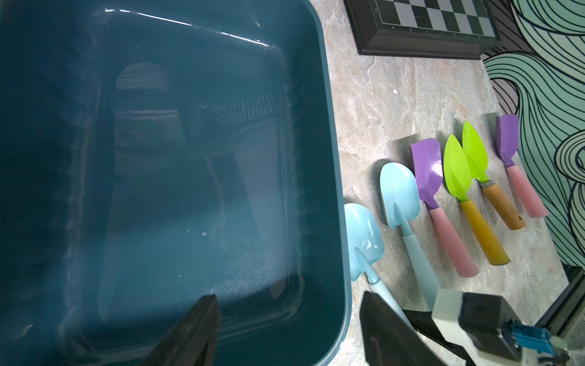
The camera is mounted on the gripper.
By my estimate, the spot at <508, 159> is 0.418 m from the camera.
Relative to the camera, the spot at <90, 223> sits at a depth of 0.178 m.
The actual distance between the spot at <90, 223> and the spot at <120, 163> is close to 0.054 m.
Seen from the camera, the spot at <256, 152> lies at a depth of 0.238 m.
